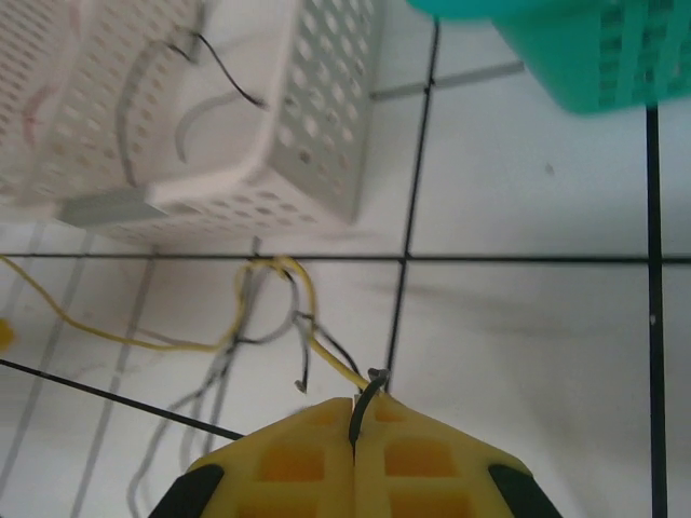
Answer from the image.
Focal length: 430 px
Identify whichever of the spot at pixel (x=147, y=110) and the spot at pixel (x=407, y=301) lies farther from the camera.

The spot at pixel (x=147, y=110)

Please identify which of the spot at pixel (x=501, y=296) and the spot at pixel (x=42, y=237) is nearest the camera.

The spot at pixel (x=501, y=296)

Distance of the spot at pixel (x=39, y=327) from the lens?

Approx. 36.2cm

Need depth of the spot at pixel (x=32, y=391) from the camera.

Approx. 33.7cm

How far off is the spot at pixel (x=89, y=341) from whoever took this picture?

Approx. 31.9cm

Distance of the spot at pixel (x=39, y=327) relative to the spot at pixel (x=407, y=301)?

Approx. 33.6cm

